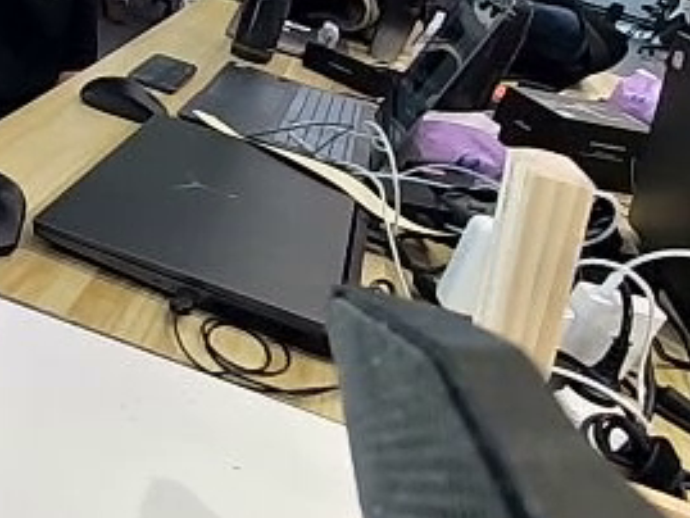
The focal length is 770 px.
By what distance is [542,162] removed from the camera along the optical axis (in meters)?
0.268

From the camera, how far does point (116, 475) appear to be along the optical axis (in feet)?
1.254

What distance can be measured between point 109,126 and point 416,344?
2.681 feet

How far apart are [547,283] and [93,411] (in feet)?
0.876

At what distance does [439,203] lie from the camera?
898 mm

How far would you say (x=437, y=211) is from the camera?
0.887 metres

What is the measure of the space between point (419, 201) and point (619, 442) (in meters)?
0.397

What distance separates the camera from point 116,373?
0.454 m

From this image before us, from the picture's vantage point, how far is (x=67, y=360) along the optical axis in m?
0.445

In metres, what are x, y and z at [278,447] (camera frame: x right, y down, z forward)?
(-0.038, 0.110, 0.454)

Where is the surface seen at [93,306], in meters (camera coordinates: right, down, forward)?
(-0.173, 0.033, 0.520)

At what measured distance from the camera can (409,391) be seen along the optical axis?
0.079 meters

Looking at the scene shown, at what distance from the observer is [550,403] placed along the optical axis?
72 millimetres

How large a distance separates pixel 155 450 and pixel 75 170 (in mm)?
382

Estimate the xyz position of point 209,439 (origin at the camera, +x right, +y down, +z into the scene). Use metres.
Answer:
(-0.076, 0.103, 0.436)

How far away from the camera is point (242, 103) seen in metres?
1.056

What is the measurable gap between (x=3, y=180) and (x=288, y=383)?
26.5 cm

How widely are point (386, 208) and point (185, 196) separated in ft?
0.784
